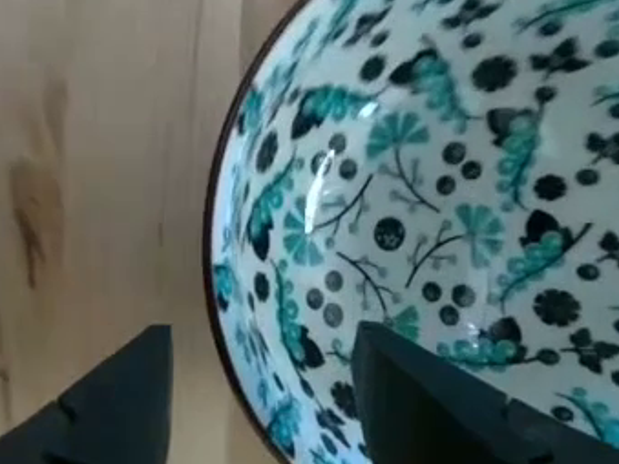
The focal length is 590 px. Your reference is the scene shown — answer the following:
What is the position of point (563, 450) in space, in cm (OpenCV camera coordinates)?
(2.6, 2.3, 6.5)

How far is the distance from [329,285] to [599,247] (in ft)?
0.207

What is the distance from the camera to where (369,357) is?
3.79 inches

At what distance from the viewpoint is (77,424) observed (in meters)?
0.063

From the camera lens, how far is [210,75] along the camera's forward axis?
0.475 ft

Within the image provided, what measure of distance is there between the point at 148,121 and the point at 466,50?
0.075 m

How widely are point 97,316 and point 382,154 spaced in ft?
0.268

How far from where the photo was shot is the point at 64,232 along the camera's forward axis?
0.132m

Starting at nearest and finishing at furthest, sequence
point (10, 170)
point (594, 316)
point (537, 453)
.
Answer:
point (537, 453), point (10, 170), point (594, 316)

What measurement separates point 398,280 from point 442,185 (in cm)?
2.7

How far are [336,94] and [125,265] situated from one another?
0.212 feet

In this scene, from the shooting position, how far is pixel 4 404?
12.8 cm

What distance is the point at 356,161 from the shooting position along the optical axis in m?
0.154

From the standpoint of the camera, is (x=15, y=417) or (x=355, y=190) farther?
(x=355, y=190)

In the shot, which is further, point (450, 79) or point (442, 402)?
point (450, 79)

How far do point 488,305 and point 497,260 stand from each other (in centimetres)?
1.2

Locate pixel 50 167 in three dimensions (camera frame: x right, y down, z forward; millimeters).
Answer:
(-60, -15, 130)

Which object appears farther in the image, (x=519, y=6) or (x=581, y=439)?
(x=519, y=6)

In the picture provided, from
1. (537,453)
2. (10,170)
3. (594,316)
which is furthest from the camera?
(594,316)

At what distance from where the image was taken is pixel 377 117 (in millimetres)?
154

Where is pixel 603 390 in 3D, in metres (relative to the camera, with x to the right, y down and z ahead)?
(0.064, 0.035, 0.142)

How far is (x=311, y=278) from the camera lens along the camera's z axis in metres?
0.149

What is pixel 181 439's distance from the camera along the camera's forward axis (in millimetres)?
146
